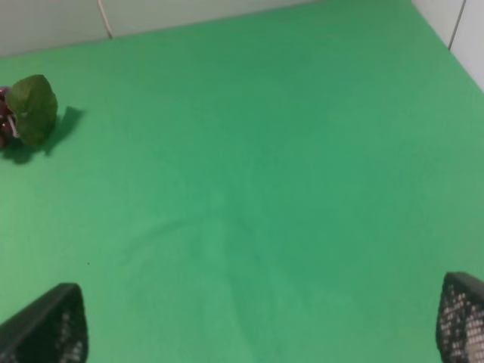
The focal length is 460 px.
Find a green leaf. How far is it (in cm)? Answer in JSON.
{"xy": [31, 98], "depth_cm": 47.5}
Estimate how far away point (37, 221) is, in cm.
45.7
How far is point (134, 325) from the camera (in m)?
0.38
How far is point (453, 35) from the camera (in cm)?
55.6
